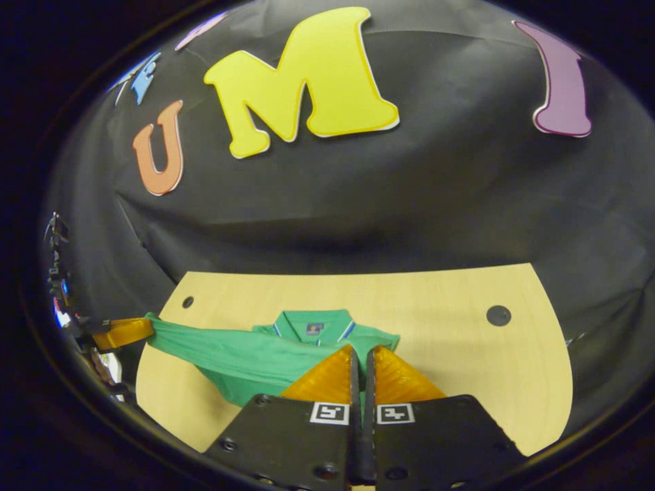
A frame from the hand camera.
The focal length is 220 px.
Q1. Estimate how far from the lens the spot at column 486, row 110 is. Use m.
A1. Looks like 0.202m.

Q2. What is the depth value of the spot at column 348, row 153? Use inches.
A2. About 13.5in from the camera.

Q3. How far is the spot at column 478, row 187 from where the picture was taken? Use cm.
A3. The spot at column 478, row 187 sits about 31.2cm away.

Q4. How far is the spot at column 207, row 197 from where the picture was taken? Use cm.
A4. Looks like 50.8cm.

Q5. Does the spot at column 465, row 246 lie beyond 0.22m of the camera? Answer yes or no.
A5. yes

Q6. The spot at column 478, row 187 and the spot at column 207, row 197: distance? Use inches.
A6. I get 24.6in.

